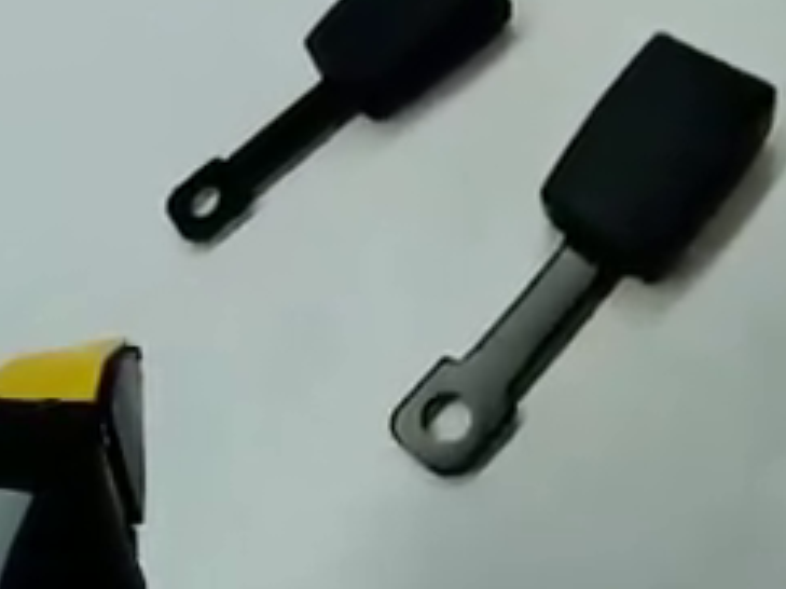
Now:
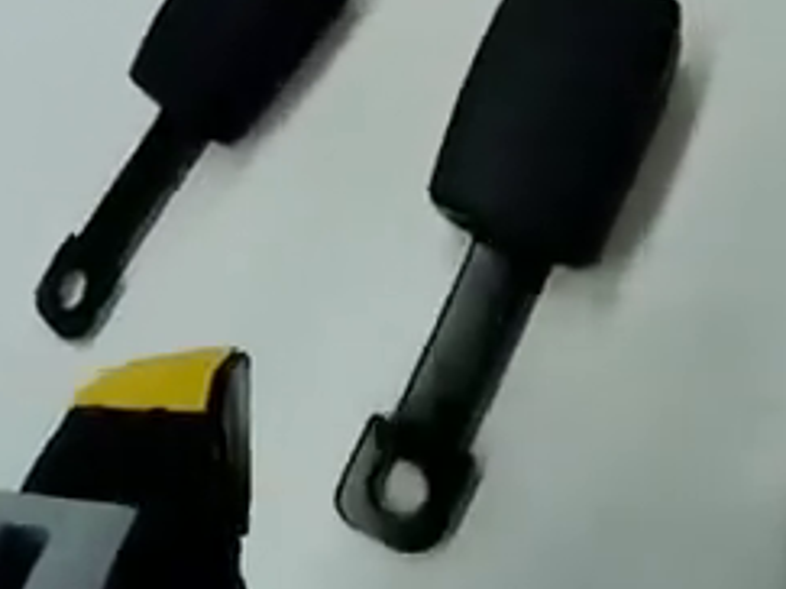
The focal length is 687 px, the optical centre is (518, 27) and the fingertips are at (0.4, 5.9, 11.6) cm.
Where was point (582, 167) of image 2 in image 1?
[668, 202]
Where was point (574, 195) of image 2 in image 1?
[655, 222]
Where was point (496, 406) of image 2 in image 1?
[550, 372]
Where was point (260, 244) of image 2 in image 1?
[384, 204]
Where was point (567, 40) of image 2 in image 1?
[679, 100]
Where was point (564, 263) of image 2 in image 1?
[634, 275]
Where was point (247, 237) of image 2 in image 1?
[376, 196]
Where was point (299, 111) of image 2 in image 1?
[445, 107]
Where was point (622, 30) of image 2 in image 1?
[725, 102]
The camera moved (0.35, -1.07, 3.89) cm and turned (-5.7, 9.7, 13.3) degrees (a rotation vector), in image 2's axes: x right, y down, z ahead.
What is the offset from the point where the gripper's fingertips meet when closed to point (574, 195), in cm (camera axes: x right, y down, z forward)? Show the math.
Match in image 1: (655, 222)
Lens distortion: small
With the camera's turn undone = (655, 222) rotated by (5.7, -9.7, -13.3) degrees = (568, 125)
Disparity in y = 125 - 195 = -70 px
Pixels from centre = 125 - 27 = 98 px
Depth = (focal length * move down - pixels from centre * move ahead) / disparity = (687 * (-1.07) - 98 * 3.89) / (-70) = (-735.09 - 381.22) / (-70) = -1116.31 / (-70) = 15.9 cm
Right of the camera = (x - centre x) * depth / focal length = (574 - 518) * 15.9 / 687 = 1.3 cm
Down from the camera = (y - centre y) * depth / focal length = (195 - 27) * 15.9 / 687 = 3.9 cm
Offset = (right, down, depth) - fingertips = (1.3, 3.9, 15.9) - (0.4, 5.9, 11.6) = (0.9, -2.0, 4.3) cm
Between the fingers? no
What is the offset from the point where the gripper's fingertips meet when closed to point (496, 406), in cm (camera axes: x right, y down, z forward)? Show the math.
Match in image 1: (550, 372)
Lens distortion: noticeable, but triangulation still works here
With the camera's turn undone = (550, 372) rotated by (5.7, -9.7, -13.3) degrees = (503, 287)
Disparity in y = 287 - 406 = -119 px
Pixels from centre = 287 - 27 = 260 px
Depth = (focal length * move down - pixels from centre * move ahead) / disparity = (687 * (-1.07) - 260 * 3.89) / (-119) = (-735.09 - 1011.4) / (-119) = -1746.49 / (-119) = 14.7 cm
Right of the camera: about -0.5 cm
Down from the camera: about 9.1 cm
Offset = (right, down, depth) - fingertips = (-0.5, 9.1, 14.7) - (0.4, 5.9, 11.6) = (-0.9, 3.2, 3.1) cm
Between the fingers? no
